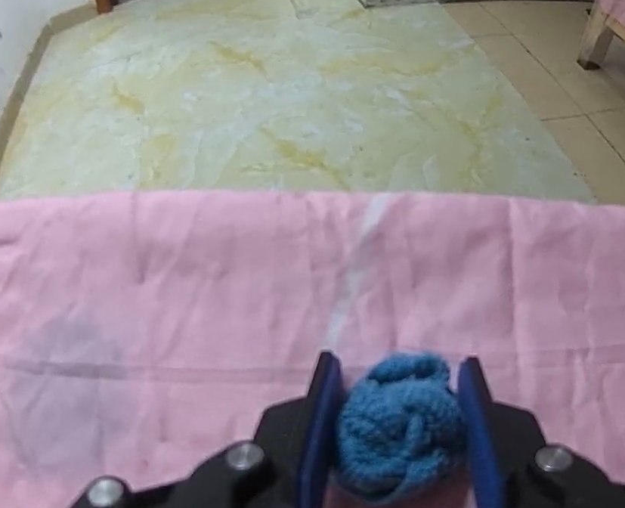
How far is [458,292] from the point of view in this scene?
0.445 ft

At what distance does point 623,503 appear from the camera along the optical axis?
0.194 ft

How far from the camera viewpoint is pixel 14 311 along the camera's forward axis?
0.474 feet

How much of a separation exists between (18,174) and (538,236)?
5.360 feet

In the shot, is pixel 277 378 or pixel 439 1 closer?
pixel 277 378

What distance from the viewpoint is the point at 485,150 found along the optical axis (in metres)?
1.209

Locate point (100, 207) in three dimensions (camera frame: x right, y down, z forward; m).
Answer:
(-0.079, -0.017, 0.160)

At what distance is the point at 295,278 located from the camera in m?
0.142

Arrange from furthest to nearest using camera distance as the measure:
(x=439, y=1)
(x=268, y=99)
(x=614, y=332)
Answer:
(x=439, y=1)
(x=268, y=99)
(x=614, y=332)

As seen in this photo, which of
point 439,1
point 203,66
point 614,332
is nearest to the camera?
point 614,332

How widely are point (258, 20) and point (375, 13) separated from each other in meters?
0.461

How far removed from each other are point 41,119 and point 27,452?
175.1 centimetres

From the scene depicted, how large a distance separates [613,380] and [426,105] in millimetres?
1329

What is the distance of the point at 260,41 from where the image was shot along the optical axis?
5.254ft

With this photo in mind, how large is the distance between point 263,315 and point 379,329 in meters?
0.035

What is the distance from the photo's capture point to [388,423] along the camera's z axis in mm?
94

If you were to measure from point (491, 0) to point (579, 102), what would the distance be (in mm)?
743

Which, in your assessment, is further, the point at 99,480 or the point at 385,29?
the point at 385,29

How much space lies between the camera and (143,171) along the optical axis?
1.271 metres

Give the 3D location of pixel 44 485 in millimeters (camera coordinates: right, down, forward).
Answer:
(-86, 68, 113)

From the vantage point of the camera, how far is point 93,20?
1.906 metres

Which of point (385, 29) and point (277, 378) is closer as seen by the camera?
point (277, 378)

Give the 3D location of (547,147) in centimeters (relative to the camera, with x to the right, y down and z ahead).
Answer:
(67.0, -31.5, 120.3)
